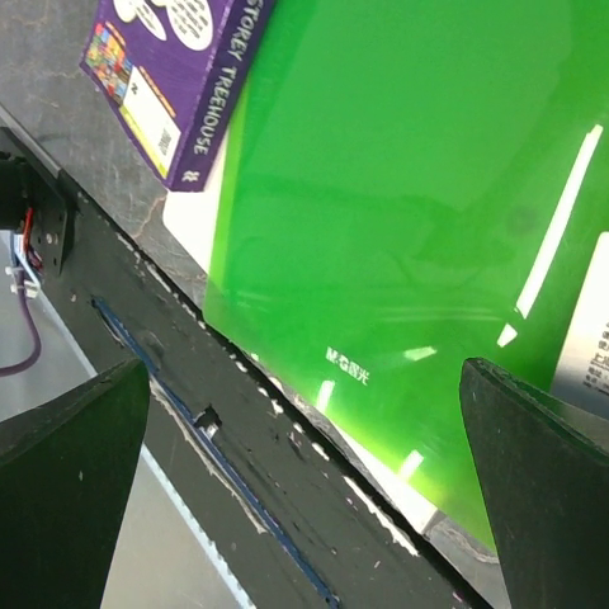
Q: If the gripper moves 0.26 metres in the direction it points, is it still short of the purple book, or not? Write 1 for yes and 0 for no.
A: 0
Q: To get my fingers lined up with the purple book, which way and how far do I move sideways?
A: 0.066 metres to the left
